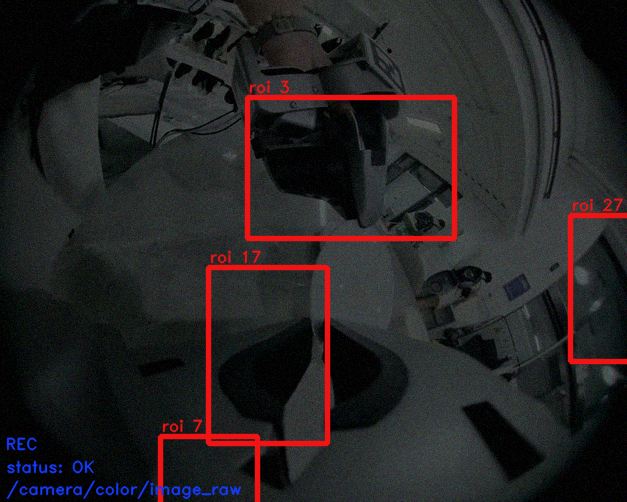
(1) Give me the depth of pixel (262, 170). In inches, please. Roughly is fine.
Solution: The camera is 9 in from pixel (262, 170).
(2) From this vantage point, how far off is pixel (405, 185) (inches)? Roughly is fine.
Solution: Depth: 156 in.
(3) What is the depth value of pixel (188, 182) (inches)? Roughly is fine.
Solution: About 5 in.
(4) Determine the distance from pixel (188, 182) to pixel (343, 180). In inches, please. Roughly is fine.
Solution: It's about 7 in.
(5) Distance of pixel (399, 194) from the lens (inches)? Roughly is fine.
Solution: 157 in.
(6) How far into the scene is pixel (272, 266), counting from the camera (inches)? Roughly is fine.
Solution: Pixel (272, 266) sits about 6 in away.
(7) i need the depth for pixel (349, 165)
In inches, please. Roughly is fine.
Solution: 5 in, roughly.
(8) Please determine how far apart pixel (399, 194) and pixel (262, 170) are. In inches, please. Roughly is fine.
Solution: Close to 188 in.
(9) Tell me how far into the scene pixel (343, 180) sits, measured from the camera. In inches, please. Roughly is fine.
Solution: It's roughly 5 in from the lens.
